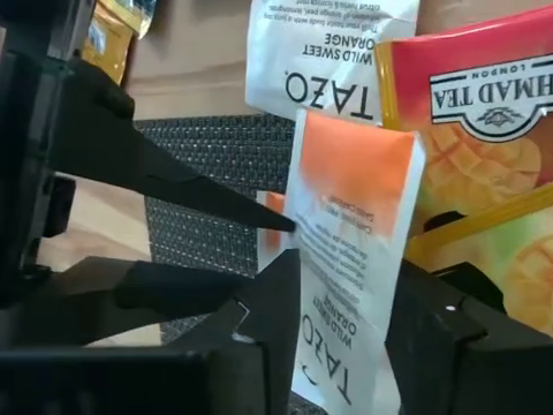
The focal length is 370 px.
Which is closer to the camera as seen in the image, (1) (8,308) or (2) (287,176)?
(1) (8,308)

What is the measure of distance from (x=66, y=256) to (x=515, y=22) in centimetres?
36.1

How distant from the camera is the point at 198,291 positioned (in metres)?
0.124

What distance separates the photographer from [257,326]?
64 mm

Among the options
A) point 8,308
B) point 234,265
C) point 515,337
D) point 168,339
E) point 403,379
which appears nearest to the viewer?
point 515,337

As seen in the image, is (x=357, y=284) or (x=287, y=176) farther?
(x=287, y=176)

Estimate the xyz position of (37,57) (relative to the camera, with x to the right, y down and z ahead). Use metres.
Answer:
(-0.062, -0.039, 0.101)

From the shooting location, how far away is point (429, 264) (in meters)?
0.103

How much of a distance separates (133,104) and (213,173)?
6.8cm

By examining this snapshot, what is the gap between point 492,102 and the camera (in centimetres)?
8.6

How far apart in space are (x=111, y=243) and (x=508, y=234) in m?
0.250

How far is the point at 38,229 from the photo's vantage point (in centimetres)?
11.5

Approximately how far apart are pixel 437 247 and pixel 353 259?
0.025m

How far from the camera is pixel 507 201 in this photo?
3.42 inches

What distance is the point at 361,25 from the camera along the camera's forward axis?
10.9 cm

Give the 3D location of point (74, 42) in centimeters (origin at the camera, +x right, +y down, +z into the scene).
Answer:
(-5.6, -4.6, 10.8)

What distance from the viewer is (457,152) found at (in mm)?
94
